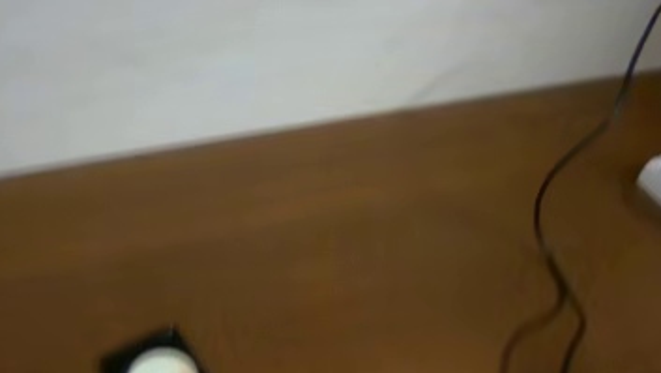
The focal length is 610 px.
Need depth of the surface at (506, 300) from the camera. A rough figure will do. Relative to the camera, the surface at (506, 300) sits at a depth of 567 mm.
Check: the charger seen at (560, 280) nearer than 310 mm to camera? no
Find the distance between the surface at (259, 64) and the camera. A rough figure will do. Seen from the camera, the surface at (259, 64) lies at a depth of 652 mm.
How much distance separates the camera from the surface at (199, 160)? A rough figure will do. The distance between the lens and the surface at (199, 160) is 666 mm.
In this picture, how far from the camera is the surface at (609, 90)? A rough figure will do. Measured from the camera, the surface at (609, 90) is 872 mm away.
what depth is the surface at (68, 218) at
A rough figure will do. Measured from the camera, the surface at (68, 218) is 575 mm away.
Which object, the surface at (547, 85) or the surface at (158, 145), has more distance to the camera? Comparing the surface at (158, 145) and the surface at (547, 85), the more distant object is the surface at (547, 85).
